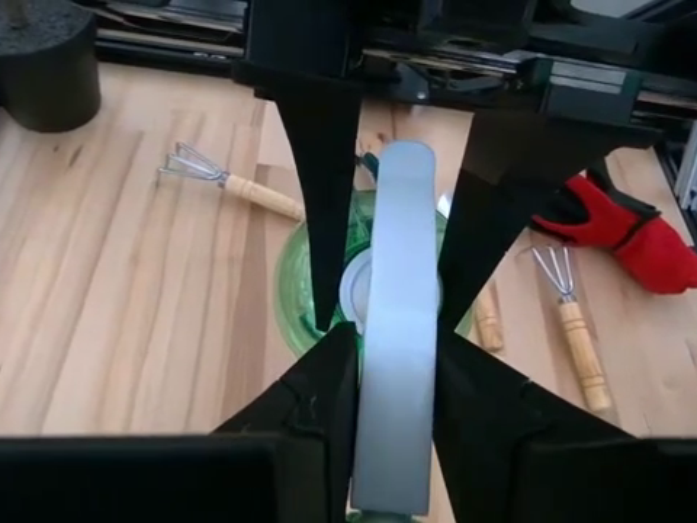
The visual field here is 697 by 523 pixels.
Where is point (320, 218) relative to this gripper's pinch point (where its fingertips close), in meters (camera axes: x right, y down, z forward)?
(-0.018, -0.032, 0.019)

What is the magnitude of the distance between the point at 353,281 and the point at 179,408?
0.857ft

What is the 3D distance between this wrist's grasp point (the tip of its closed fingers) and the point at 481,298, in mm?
325

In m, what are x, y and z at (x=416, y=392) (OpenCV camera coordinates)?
(0.012, 0.024, 0.087)

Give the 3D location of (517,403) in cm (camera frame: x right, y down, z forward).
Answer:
(2.4, 2.0, 6.6)

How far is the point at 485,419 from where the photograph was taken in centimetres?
6.7

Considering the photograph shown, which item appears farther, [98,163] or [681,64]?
[98,163]

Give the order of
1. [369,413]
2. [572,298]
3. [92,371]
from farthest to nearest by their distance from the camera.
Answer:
[572,298]
[92,371]
[369,413]

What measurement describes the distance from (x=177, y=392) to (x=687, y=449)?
354 millimetres

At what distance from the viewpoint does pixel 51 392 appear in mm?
329

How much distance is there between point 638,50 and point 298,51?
85 millimetres

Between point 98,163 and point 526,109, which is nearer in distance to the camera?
point 526,109

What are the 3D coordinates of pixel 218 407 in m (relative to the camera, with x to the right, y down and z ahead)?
(-0.096, 0.107, 0.344)

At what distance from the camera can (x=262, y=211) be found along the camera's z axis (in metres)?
0.44

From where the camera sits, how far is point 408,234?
0.10m

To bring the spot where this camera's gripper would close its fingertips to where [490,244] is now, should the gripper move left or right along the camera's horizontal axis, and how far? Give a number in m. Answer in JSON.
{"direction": "right", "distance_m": 0.030}

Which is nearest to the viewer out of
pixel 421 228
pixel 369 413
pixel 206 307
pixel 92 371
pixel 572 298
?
pixel 369 413

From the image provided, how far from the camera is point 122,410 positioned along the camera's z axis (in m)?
0.33

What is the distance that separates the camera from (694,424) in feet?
1.31

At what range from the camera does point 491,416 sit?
0.07 metres

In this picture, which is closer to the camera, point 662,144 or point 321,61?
point 321,61

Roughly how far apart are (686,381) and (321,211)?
0.45 m

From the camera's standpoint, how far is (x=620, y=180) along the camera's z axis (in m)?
0.54

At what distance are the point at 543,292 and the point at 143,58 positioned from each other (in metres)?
0.48

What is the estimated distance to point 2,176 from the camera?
411 mm

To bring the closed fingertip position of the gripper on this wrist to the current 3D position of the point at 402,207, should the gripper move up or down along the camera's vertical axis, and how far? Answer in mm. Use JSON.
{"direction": "up", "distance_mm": 33}

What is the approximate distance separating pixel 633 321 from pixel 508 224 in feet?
1.29
